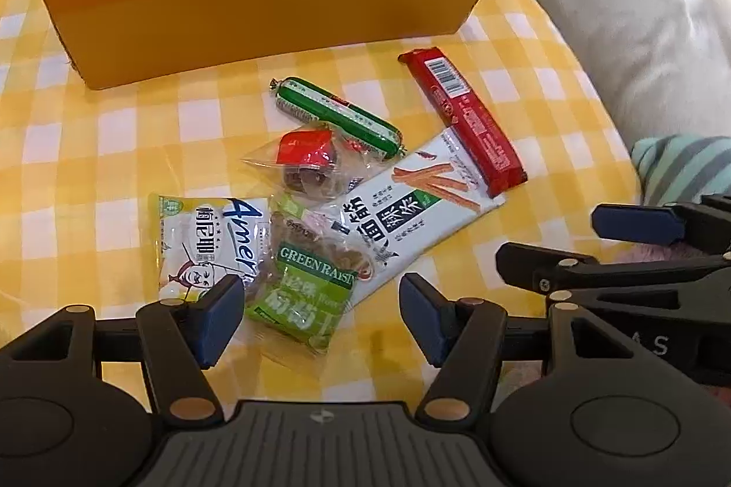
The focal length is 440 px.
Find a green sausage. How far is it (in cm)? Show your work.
Location: (339, 118)
Edge pixels: (270, 84), (404, 151)
Size in pixels = sqrt((404 - 270)**2 + (151 - 84)**2) = 150 px
Actual size ~ 9.6 cm
Distance = focal length * actual size / size in pixels = 440 * 9.6 / 150 = 28.2 cm
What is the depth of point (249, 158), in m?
0.264
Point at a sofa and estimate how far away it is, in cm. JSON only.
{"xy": [656, 0], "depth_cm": 43.0}
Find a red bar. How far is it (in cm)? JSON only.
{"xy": [464, 123], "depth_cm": 27.6}
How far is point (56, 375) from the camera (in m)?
0.060
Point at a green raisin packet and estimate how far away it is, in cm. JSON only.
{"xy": [302, 292], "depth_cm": 20.4}
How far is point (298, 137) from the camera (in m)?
0.237
